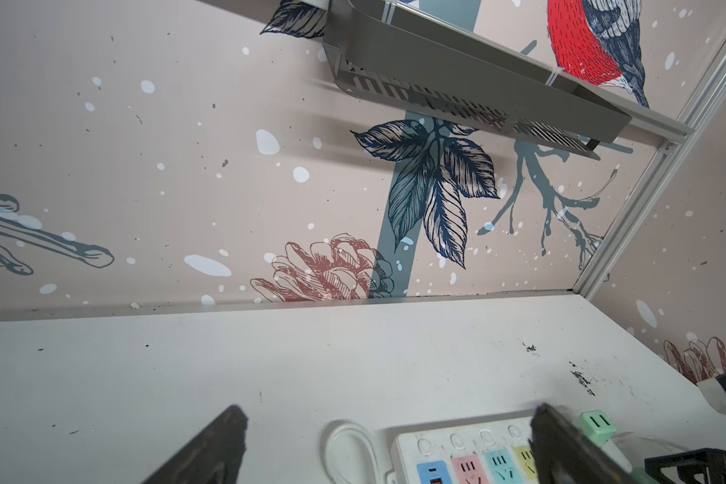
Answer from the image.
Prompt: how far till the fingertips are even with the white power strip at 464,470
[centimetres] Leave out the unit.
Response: 11.9

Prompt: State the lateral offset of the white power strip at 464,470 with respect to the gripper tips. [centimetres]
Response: 8.6 to the right

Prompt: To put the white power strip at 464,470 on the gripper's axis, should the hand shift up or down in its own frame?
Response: down

